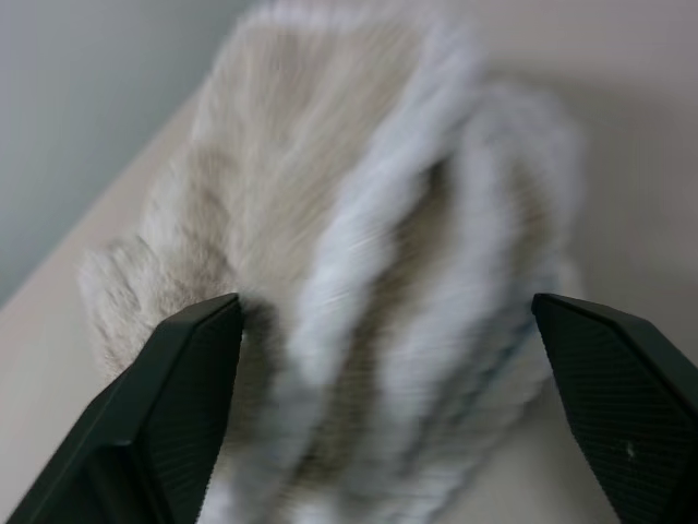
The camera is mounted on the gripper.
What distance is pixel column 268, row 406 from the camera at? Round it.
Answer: 3 inches.
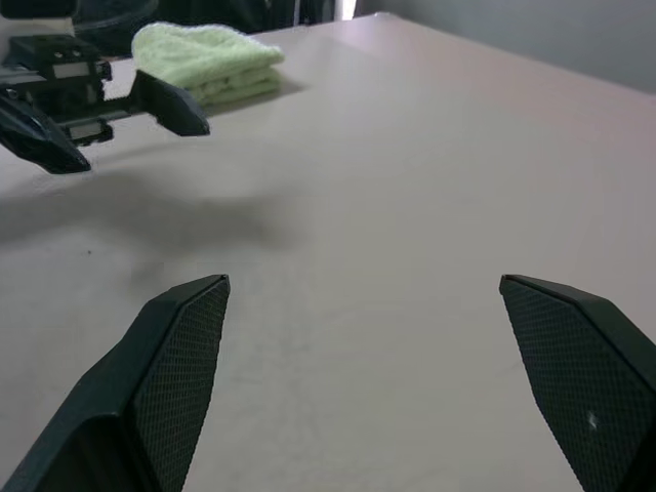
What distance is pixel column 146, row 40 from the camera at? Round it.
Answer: 18 inches.
